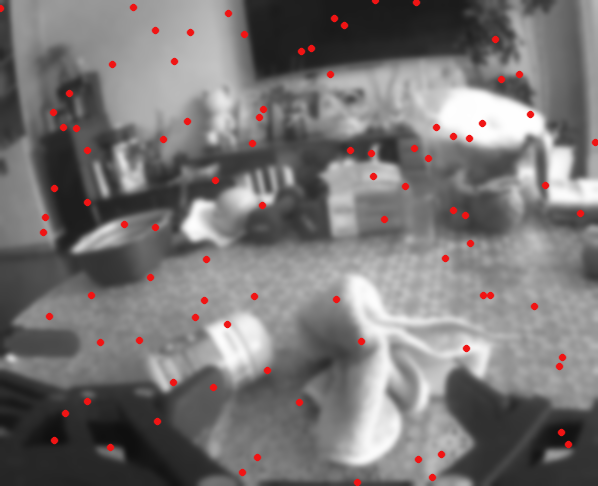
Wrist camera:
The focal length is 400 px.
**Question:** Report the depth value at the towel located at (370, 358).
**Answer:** 259 millimeters.

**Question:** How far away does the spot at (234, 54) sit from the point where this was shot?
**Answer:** 2117 millimeters.

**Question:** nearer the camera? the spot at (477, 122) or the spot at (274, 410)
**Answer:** The spot at (274, 410).

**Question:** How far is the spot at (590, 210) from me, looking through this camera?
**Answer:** 507 millimeters.

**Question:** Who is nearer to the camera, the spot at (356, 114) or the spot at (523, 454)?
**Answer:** The spot at (523, 454).

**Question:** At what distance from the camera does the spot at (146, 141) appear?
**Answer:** 2537 millimeters.

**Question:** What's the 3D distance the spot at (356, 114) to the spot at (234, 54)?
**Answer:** 911 millimeters.

